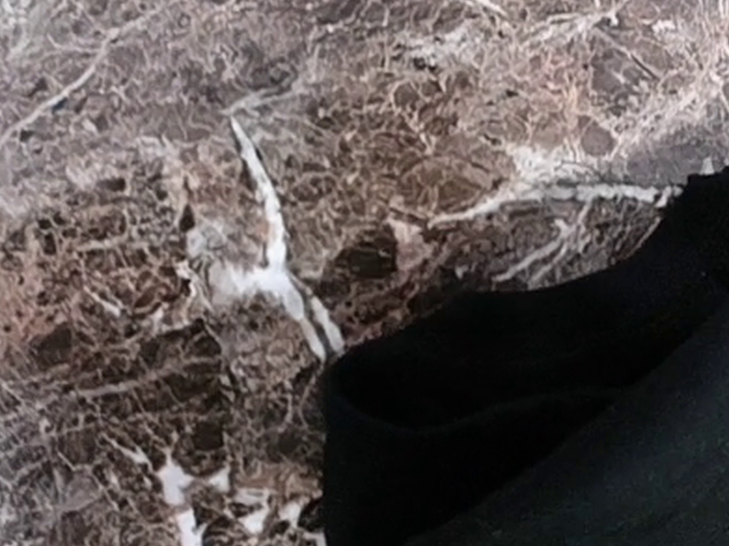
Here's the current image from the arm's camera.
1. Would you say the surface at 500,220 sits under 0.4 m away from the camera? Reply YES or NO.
YES.
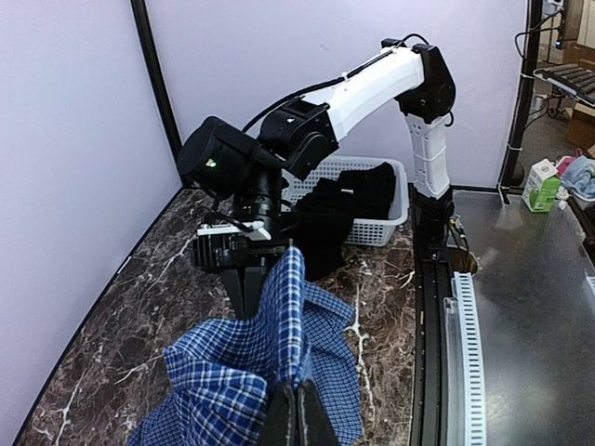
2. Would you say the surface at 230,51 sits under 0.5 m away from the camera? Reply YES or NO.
NO.
